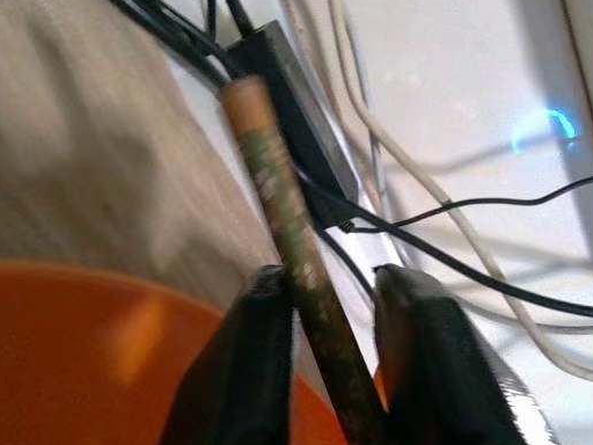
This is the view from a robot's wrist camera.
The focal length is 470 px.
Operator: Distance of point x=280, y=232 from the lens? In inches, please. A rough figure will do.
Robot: It's 3 in away.
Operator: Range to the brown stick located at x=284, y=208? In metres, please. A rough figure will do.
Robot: The depth is 0.09 m.
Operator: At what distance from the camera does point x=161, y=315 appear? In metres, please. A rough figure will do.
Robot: It's roughly 0.11 m from the lens.
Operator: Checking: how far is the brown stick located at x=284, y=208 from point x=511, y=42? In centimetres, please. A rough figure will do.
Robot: Roughly 30 cm.
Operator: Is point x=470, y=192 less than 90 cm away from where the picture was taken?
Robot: Yes.
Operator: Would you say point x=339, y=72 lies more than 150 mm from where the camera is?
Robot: Yes.
